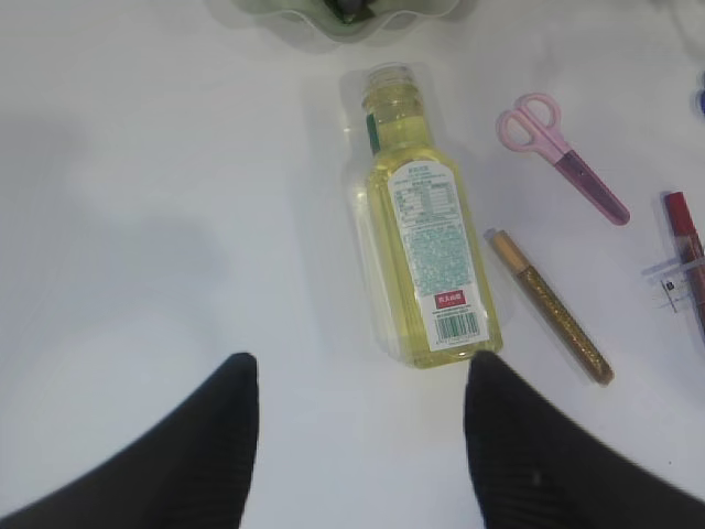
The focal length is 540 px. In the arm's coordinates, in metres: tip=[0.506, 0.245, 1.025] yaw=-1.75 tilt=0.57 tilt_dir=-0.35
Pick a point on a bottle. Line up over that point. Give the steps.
Bottle: pixel (424, 259)
Going straight down, the gripper lands at: (316, 364)
Offset right in the picture ≈ 0.062 m
Offset up in the picture ≈ 0.065 m
Picture right, in the arm's axes = (cos(yaw), sin(yaw)) = (cos(-1.75), sin(-1.75)) = (-0.178, -0.984)
Picture up, in the arm's axes = (-sin(yaw), cos(yaw)) = (0.984, -0.178)
Move = offset right * picture right + offset up * picture up = 0.062 * (-0.178, -0.984) + 0.065 * (0.984, -0.178) = (0.053, -0.073) m
New position = tip + move = (0.506, 0.245) + (0.053, -0.073) = (0.559, 0.172) m
Length of the move = sqrt(0.053^2 + (-0.073)^2) = 0.090 m
Lined up before the move (within 0.02 m)? 0.090 >= 0.02, so no
